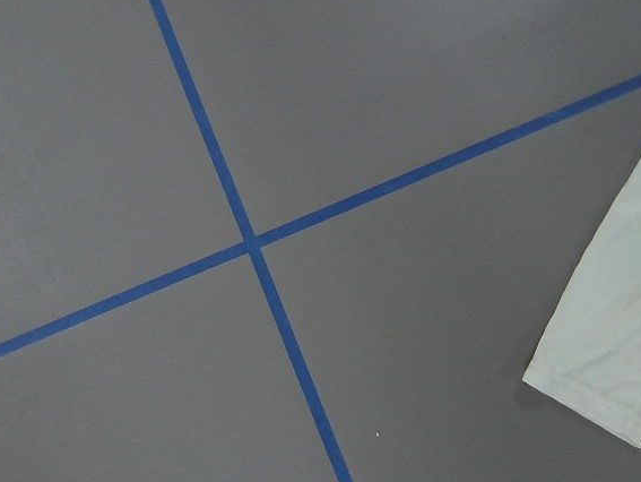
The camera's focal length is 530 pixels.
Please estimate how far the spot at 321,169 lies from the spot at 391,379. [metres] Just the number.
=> 0.174
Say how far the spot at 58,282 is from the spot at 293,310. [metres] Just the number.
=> 0.192
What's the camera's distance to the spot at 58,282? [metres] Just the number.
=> 0.427
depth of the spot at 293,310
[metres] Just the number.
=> 0.410
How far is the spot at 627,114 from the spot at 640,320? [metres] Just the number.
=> 0.163
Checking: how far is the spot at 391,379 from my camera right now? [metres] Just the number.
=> 0.395
